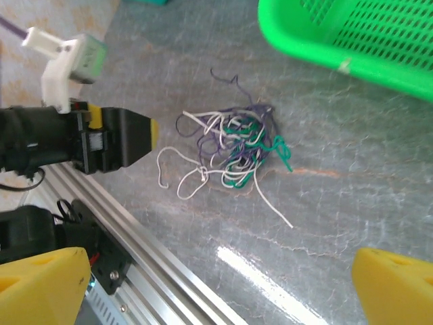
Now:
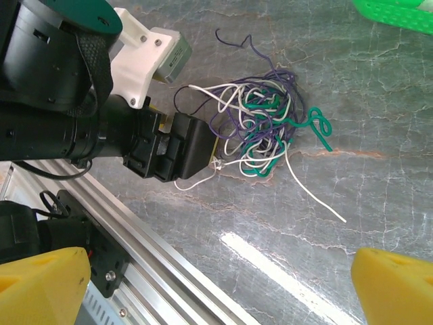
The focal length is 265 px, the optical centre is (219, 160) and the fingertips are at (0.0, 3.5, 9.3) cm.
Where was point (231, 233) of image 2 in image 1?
[217, 237]
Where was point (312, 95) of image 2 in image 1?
[285, 124]
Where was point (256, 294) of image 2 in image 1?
[235, 290]
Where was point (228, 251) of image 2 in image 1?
[214, 253]
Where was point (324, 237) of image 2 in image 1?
[291, 240]
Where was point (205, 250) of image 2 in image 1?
[195, 252]
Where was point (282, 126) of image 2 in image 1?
[258, 149]
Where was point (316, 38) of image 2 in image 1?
[289, 79]
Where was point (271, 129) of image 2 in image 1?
[249, 150]
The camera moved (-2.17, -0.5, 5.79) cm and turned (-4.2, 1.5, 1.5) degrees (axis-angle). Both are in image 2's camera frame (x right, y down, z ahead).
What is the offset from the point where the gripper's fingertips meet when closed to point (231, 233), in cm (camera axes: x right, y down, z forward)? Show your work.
Match in image 1: (217, 237)
Lens distortion: small
Without the rotation = (217, 237) rotated by (4.2, -1.5, -1.5) degrees = (212, 216)
Disparity in x = 212 - 231 = -19 px
Pixels from centre = 212 - 219 = -7 px
Depth = (focal length * move right - pixels from centre * move ahead) / disparity = (265 * (-2.17) - (-7) * 5.79) / (-19) = (-575.05 - (-40.53)) / (-19) = -534.52 / (-19) = 28.1 cm
Right of the camera = (x - centre x) * depth / focal length = (231 - 219) * 28.1 / 265 = 1.3 cm
Down from the camera = (y - centre y) * depth / focal length = (233 - 160) * 28.1 / 265 = 7.7 cm
Offset = (right, down, depth) - fingertips = (1.3, 7.7, 28.1) - (0.0, 3.5, 9.3) = (1.3, 4.2, 18.8) cm
Between the fingers? no
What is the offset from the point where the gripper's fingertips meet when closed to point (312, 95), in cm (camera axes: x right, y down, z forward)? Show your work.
Match in image 1: (285, 124)
Lens distortion: small
Without the rotation = (285, 124) rotated by (4.2, -1.5, -1.5) degrees = (277, 103)
Disparity in x = 277 - 312 = -35 px
Pixels from centre = 277 - 219 = 58 px
Depth = (focal length * move right - pixels from centre * move ahead) / disparity = (265 * (-2.17) - 58 * 5.79) / (-35) = (-575.05 - 335.82) / (-35) = -910.87 / (-35) = 26.0 cm
Right of the camera = (x - centre x) * depth / focal length = (312 - 219) * 26.0 / 265 = 9.1 cm
Down from the camera = (y - centre y) * depth / focal length = (95 - 160) * 26.0 / 265 = -6.4 cm
Offset = (right, down, depth) - fingertips = (9.1, -6.4, 26.0) - (0.0, 3.5, 9.3) = (9.1, -9.9, 16.7) cm
Between the fingers? no
